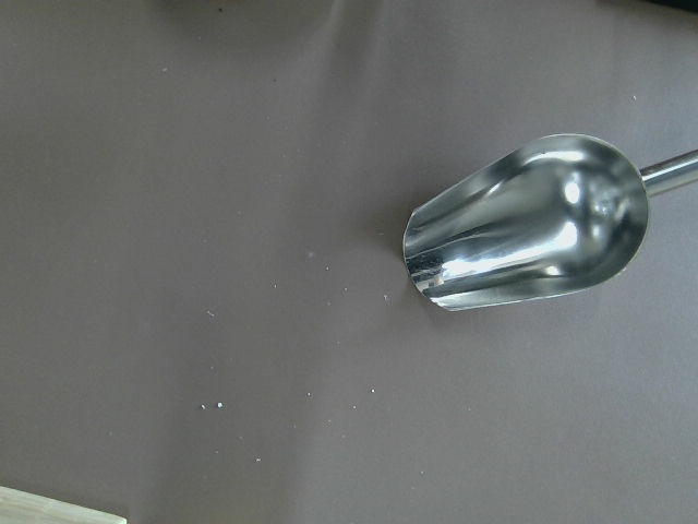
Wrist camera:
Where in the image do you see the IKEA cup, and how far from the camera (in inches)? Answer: No IKEA cup in view.
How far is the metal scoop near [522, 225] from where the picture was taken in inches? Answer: 12.6
